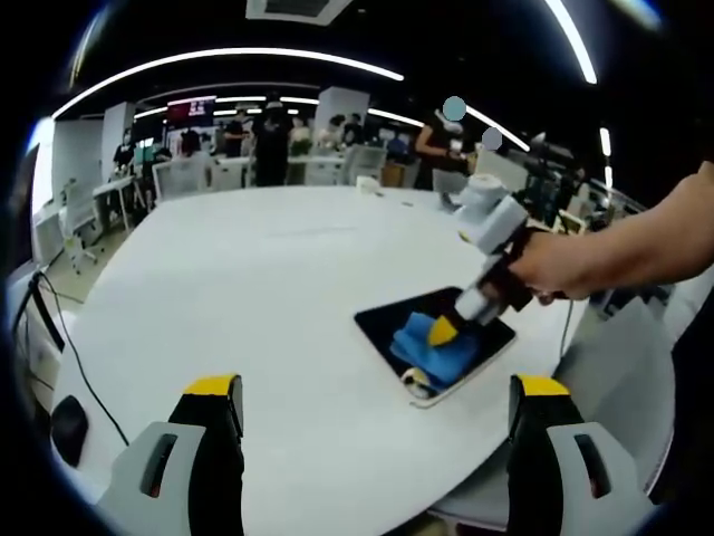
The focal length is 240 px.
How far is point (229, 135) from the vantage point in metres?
3.10

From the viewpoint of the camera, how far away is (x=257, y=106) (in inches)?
134.26

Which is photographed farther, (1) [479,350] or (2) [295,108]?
(2) [295,108]

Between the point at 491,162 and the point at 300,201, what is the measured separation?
1.14 meters

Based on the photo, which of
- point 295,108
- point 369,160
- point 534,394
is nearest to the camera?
point 534,394

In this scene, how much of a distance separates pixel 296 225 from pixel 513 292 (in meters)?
0.56

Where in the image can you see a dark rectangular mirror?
(393,323)

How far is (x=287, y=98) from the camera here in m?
3.70

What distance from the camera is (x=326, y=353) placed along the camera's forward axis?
0.27 metres

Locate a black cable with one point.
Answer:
(92, 391)

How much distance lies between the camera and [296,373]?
0.23 meters

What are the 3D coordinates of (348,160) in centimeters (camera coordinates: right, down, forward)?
(-23.3, -127.1, 245.5)

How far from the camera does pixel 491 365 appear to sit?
274 millimetres

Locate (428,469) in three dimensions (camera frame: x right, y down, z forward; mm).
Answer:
(54, 178, 154)

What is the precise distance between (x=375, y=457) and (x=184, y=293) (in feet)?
1.20

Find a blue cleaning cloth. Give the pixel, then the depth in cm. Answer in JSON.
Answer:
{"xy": [437, 350], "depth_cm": 26.4}

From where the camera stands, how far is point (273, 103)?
1.89 metres

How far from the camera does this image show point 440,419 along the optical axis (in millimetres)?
204

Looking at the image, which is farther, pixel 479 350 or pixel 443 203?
pixel 443 203

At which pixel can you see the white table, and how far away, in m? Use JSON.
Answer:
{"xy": [268, 279], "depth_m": 0.379}

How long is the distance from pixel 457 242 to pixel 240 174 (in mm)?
2668
